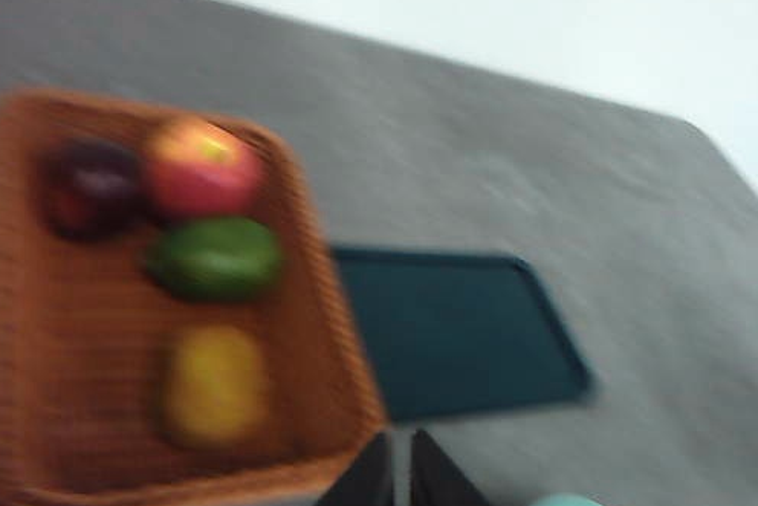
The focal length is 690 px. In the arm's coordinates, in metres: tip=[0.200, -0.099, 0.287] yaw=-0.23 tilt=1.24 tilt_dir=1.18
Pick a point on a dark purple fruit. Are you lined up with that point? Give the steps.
Dark purple fruit: at (95, 187)
Spot straight below the gripper: below the picture
Error right in the picture: about -0.112 m
Error up in the picture: about 0.276 m
Picture right, in the arm's axes = (cos(yaw), sin(yaw)) = (cos(-0.23), sin(-0.23)) = (0.974, -0.228)
Picture up, in the arm's axes = (-sin(yaw), cos(yaw)) = (0.228, 0.974)
Move = error right * picture right + error up * picture up = -0.112 * (0.974, -0.228) + 0.276 * (0.228, 0.974) = (-0.046, 0.294) m
Target = tip + move = (0.200, -0.099) + (-0.046, 0.294) = (0.154, 0.195) m
Length of the move = sqrt((-0.046)^2 + 0.294^2) = 0.298 m
Lined up (within 0.02 m)? 0.298 >= 0.02, so no
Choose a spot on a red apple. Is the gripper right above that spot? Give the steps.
Red apple: at (205, 168)
Spot straight below the gripper: below the picture
Error right in the picture: about -0.058 m
Error up in the picture: about 0.310 m
Picture right, in the arm's axes = (cos(yaw), sin(yaw)) = (cos(-0.23), sin(-0.23)) = (0.974, -0.228)
Picture up, in the arm's axes = (-sin(yaw), cos(yaw)) = (0.228, 0.974)
Move = error right * picture right + error up * picture up = -0.058 * (0.974, -0.228) + 0.310 * (0.228, 0.974) = (0.014, 0.315) m
Target = tip + move = (0.200, -0.099) + (0.014, 0.315) = (0.214, 0.216) m
Length of the move = sqrt(0.014^2 + 0.315^2) = 0.315 m
Lined up (within 0.02 m)? 0.315 >= 0.02, so no
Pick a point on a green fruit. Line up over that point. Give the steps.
Green fruit: at (217, 257)
Spot straight below the gripper: below the picture
Error right in the picture: about -0.034 m
Error up in the picture: about 0.259 m
Picture right, in the arm's axes = (cos(yaw), sin(yaw)) = (cos(-0.23), sin(-0.23)) = (0.974, -0.228)
Picture up, in the arm's axes = (-sin(yaw), cos(yaw)) = (0.228, 0.974)
Move = error right * picture right + error up * picture up = -0.034 * (0.974, -0.228) + 0.259 * (0.228, 0.974) = (0.026, 0.260) m
Target = tip + move = (0.200, -0.099) + (0.026, 0.260) = (0.226, 0.161) m
Length of the move = sqrt(0.026^2 + 0.260^2) = 0.261 m
Lined up before moving (within 0.02 m)? 0.261 >= 0.02, so no
